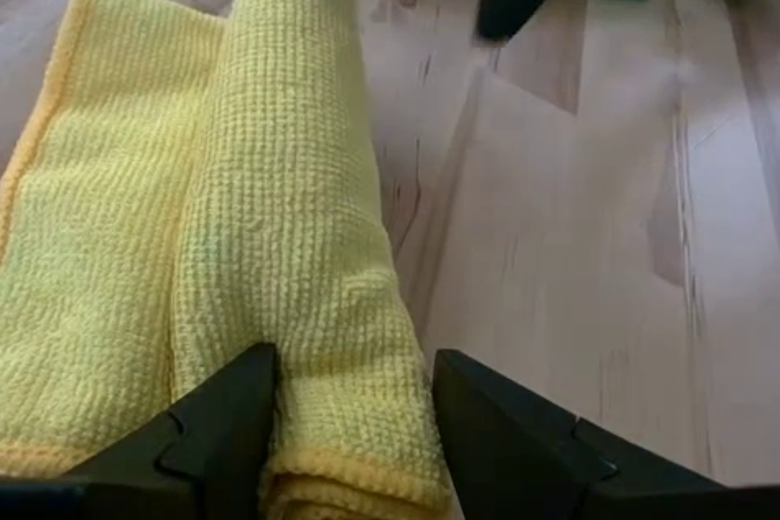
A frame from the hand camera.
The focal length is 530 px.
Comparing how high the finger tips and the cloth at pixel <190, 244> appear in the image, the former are lower.
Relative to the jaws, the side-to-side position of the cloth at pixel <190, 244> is 0.035 m to the left.
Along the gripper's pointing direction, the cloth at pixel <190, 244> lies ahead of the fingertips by 0.008 m.
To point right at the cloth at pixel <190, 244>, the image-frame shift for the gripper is up.
